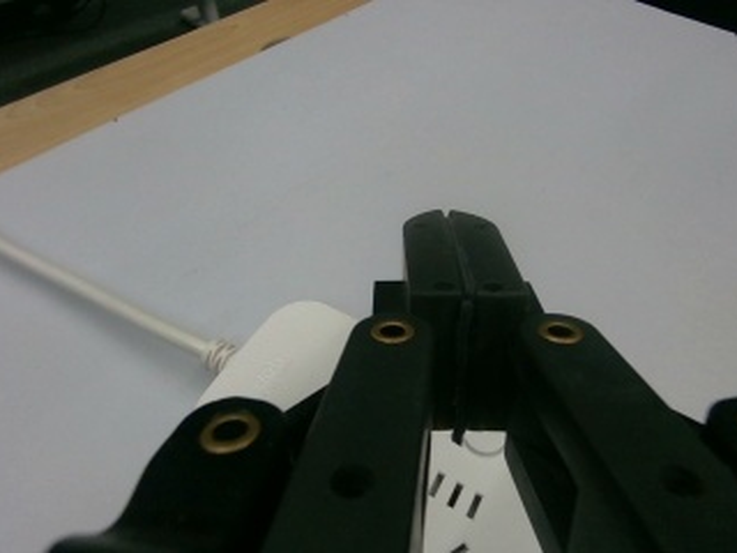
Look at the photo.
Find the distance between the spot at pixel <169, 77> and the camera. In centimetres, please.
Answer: 37.1
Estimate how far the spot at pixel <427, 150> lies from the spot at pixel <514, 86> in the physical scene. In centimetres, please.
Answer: 9.6
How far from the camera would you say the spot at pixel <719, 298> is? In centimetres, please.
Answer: 22.6
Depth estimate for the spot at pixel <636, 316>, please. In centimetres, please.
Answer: 22.2
